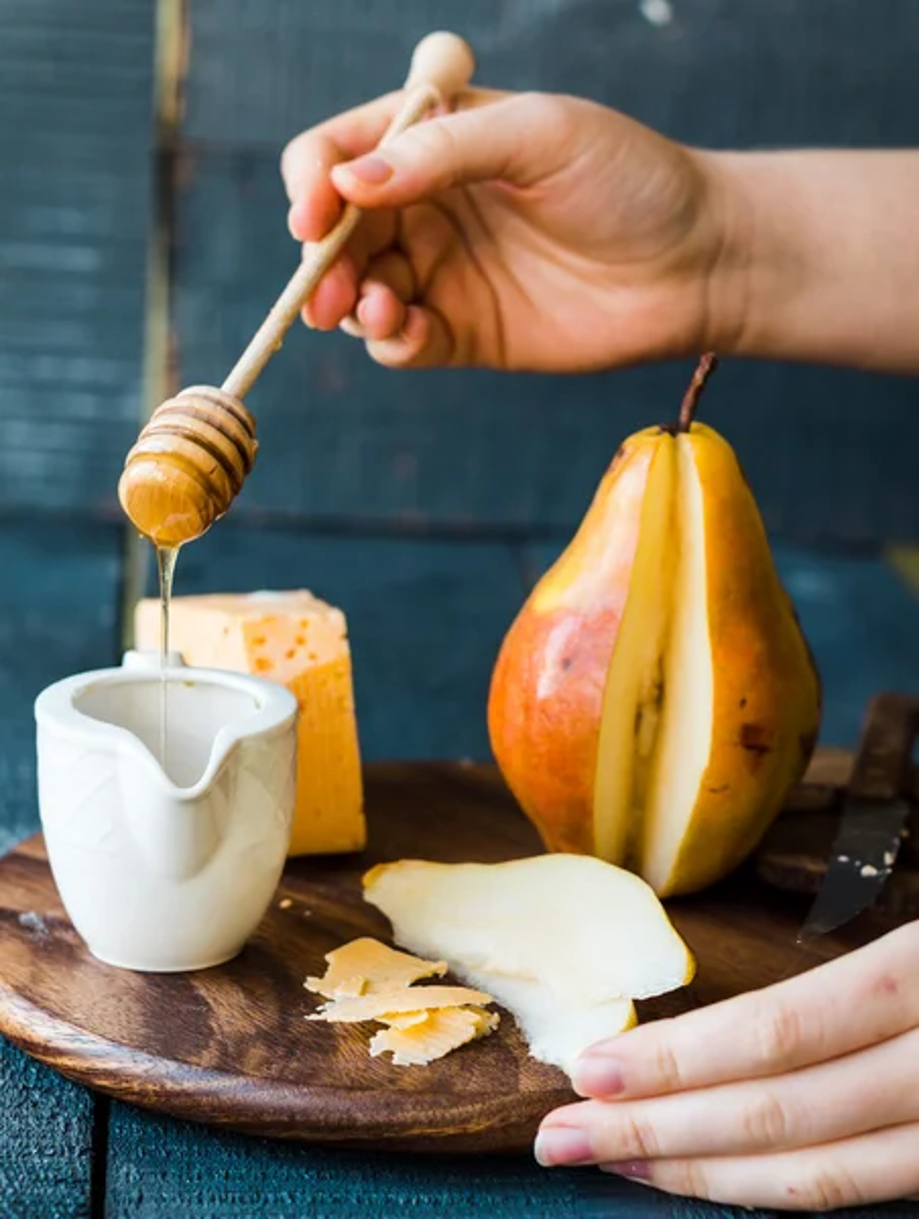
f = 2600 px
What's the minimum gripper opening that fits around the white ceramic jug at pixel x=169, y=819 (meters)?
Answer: 0.055 m
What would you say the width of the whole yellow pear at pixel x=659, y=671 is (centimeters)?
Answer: 7.8 cm
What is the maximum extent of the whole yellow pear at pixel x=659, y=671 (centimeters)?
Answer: 12.7 cm
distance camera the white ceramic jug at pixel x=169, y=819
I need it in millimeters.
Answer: 567 mm
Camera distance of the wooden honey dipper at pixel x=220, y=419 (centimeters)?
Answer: 59.2 cm
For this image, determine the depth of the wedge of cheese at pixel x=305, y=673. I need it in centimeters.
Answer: 65.5 cm
